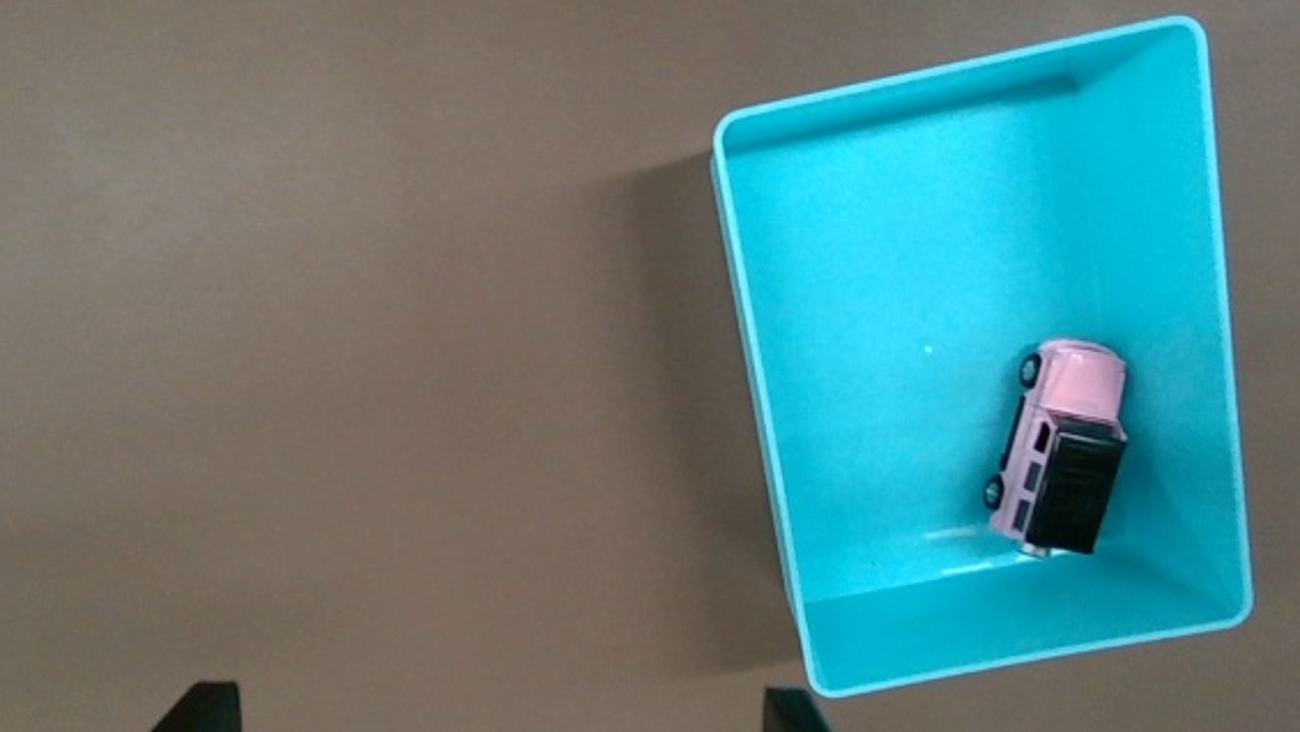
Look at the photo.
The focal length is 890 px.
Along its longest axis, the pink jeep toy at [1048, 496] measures 130mm.
